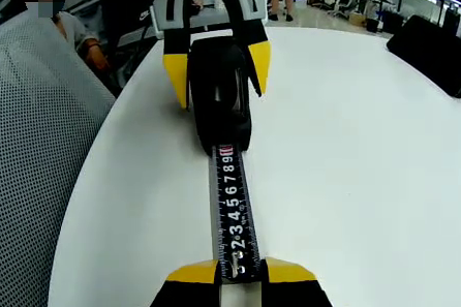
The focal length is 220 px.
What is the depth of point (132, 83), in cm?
30.6
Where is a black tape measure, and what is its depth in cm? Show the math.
Pixel: (237, 234)
Opposite edges: (217, 216), (250, 210)
Span in pixels = √((250 - 217)² + (216 - 210)²) = 34 px
Physical span ≈ 2.1 cm
Distance = focal length × physical span / span in pixels = 220 × 2.1 / 34 = 13.6 cm
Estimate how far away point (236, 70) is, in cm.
15.0
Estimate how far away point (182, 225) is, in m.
0.146
